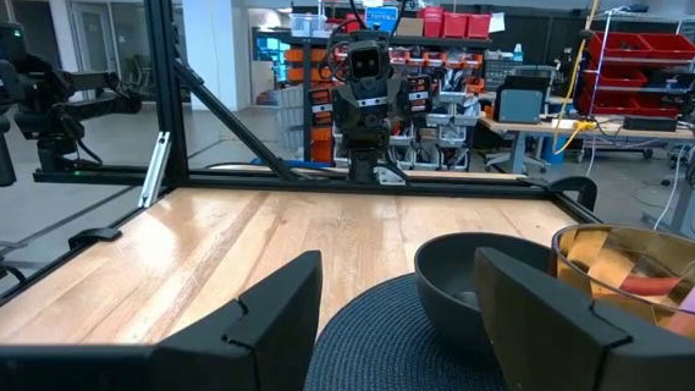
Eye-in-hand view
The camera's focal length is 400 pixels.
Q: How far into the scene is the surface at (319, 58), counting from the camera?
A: Close to 2.52 metres.
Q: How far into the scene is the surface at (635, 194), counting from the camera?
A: Close to 3.20 metres.
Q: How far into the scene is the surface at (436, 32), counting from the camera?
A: Close to 2.11 metres.
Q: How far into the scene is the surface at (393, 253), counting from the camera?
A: Close to 0.53 metres.
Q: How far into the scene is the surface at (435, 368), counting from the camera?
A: Close to 0.33 metres.
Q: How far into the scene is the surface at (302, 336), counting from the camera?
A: Close to 0.08 metres.
